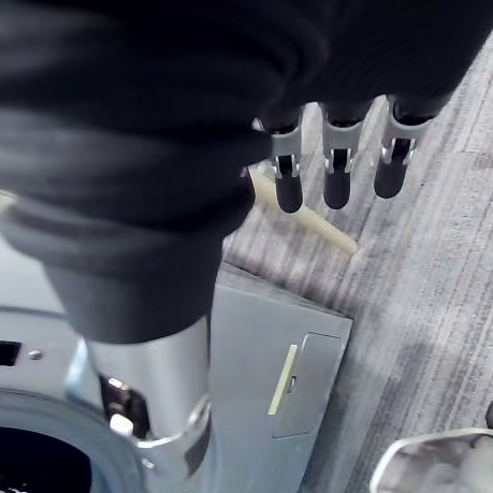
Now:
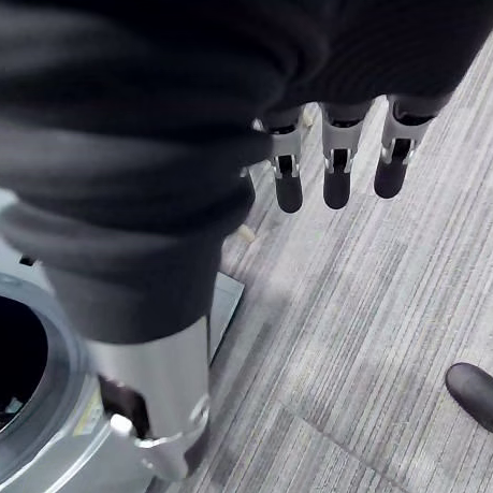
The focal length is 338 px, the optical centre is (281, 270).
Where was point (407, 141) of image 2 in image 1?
on the gripper
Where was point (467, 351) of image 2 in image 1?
out of view
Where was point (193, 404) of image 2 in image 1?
on the gripper
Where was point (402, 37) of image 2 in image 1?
on the gripper
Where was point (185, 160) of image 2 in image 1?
on the gripper
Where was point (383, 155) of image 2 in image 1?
on the gripper
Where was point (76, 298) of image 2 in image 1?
on the gripper
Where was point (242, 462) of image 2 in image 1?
out of view
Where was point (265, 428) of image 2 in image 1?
out of view
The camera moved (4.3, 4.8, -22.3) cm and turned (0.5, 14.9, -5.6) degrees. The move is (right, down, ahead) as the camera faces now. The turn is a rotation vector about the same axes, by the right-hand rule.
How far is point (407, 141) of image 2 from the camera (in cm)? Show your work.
In image 1: it moves with the camera, so can't triangulate
Depth ~ 14.3 cm
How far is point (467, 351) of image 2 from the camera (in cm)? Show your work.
In image 1: out of view, so can't triangulate
Depth ~ 54.8 cm
